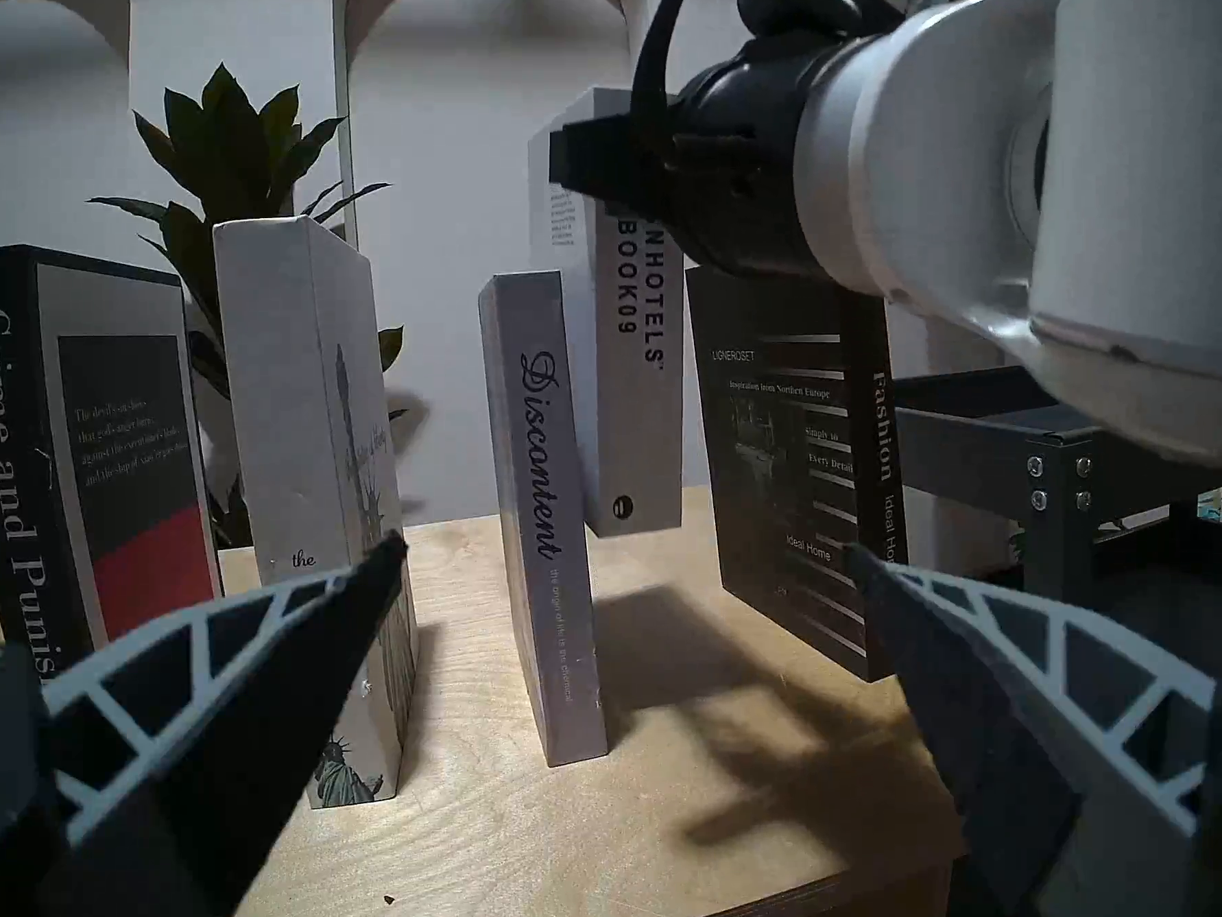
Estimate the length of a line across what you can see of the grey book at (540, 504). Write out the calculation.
Real size ≈ 23.8 cm
Edge pixels: (518, 273), (566, 762)
Size in pixels = √((566 − 518)² + (762 − 273)²) = 491 px
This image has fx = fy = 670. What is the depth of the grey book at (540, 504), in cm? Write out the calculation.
Depth = focal length × real size ÷ size in pixels = 670 × 23.8 ÷ 491 = 32.5 cm
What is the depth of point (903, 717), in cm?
32.8
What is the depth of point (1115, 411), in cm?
11.7
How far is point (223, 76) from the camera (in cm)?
113.1
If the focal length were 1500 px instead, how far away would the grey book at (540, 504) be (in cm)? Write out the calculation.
Depth = focal length × real size ÷ size in pixels = 1500 × 23.8 ÷ 491 = 72.7 cm
